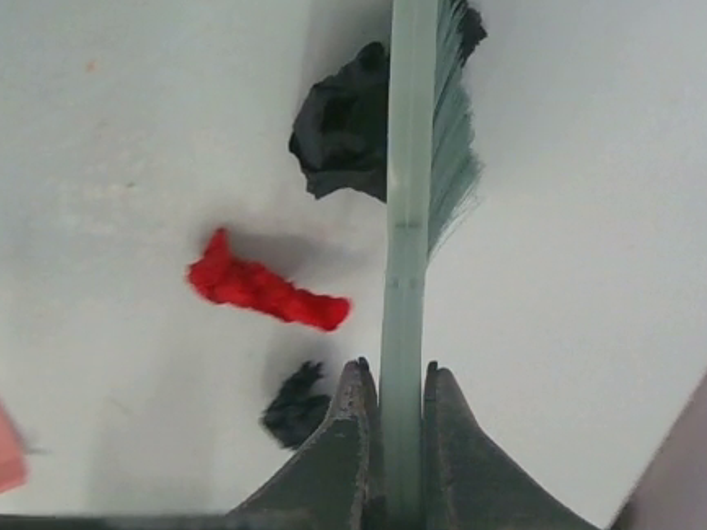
What's the distance to the surface at (422,428) from the camera position?

103 mm

If I'm looking through this camera, how far away is the surface at (688,206)?

296 mm

Relative to the camera, is the surface at (683,162) farther off than the surface at (622,411)? True or false?

false

what is distance of the surface at (188,460) to the camera

346 mm

Work out how far the surface at (208,312) is from the camera's viewpoint.

303 mm

Tell me the distance from the viewpoint to the surface at (498,375).

337 mm

how far away is the surface at (622,411) from the surface at (188,460)

223 mm

